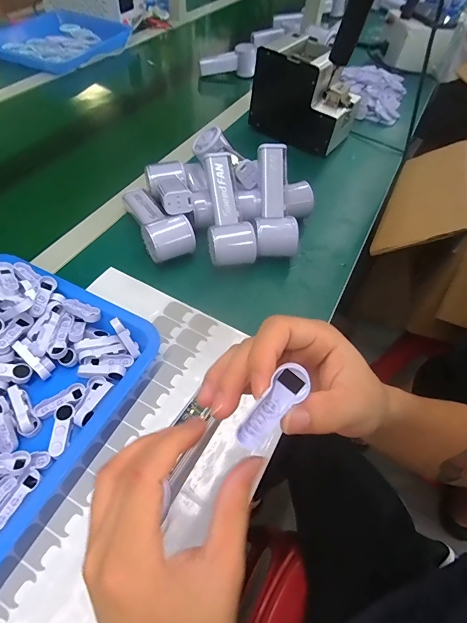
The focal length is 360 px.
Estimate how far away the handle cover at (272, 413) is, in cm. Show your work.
Edges: (302, 367), (245, 450)
Real size: about 5.2 cm
Apparent size = sqrt((302 - 245)^2 + (450 - 367)^2) = 101 px
Distance = focal length * real size / apparent size = 360 * 5.2 / 101 = 18.5 cm
